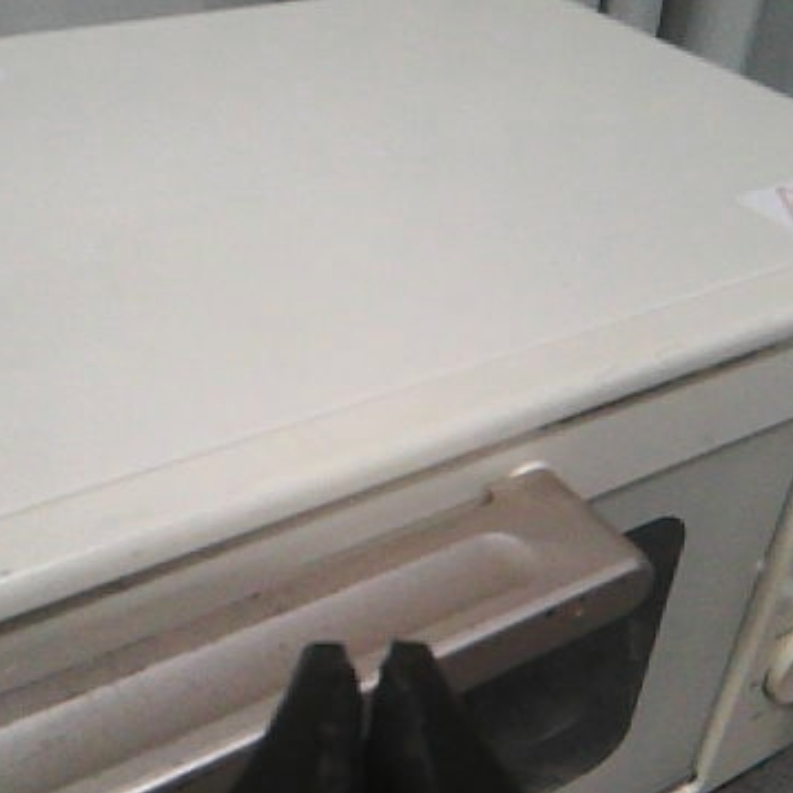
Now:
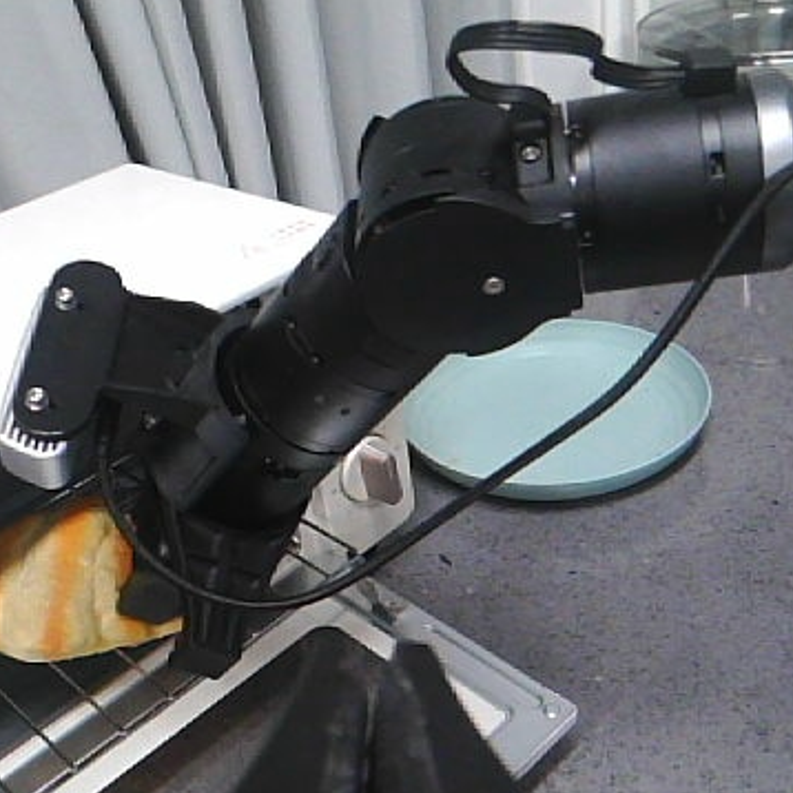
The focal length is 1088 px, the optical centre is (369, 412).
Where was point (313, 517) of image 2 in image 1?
[693, 710]
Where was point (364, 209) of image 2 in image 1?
moved
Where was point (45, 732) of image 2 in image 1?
out of view
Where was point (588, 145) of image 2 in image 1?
moved
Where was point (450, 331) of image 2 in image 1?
moved
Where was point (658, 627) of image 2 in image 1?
out of view
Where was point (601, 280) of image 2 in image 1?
moved
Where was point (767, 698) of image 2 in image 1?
out of view
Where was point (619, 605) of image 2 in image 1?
out of view
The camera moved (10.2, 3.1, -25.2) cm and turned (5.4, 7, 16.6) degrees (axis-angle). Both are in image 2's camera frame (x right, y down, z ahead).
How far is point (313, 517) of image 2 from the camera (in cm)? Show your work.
Match in image 1: (693, 710)
Lens distortion: small
Without the rotation = (693, 710) rotated by (-5.4, -7, -16.6) degrees = (646, 723)
Parallax in x = 646 - 313 = 333 px
Pixels from centre = 646 - 369 = 277 px
Depth = (focal length * move right - pixels from centre * move ahead) / parallax = (1088 * 10.2 - 277 * (-25.2)) / 333 = (11097.6 - (-6980.4)) / 333 = 18078 / 333 = 54.3 cm
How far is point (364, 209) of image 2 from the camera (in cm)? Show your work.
Match in image 1: it moved, so can't triangulate
Depth ≈ 28.9 cm
